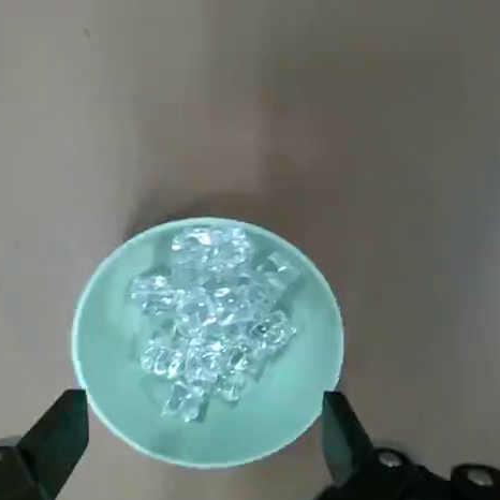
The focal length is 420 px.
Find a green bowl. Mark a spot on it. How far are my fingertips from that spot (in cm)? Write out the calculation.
Where the fingertips would meet: pixel (207, 398), depth ≈ 15.6 cm
Green bowl: pixel (152, 424), depth ≈ 23.5 cm
Forward = object depth - fingertip depth = 23.5 - 15.6 = 7.9 cm
Right of the fingertips ≈ -3.5 cm
Down from the fingertips ≈ 4.1 cm
Total distance = √(forward² + right² + down²) = √(7.9² + (-3.5)² + 4.1²) = 9.6 cm
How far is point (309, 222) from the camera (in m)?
0.242
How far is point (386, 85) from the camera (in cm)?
22.5
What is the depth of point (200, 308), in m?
0.237
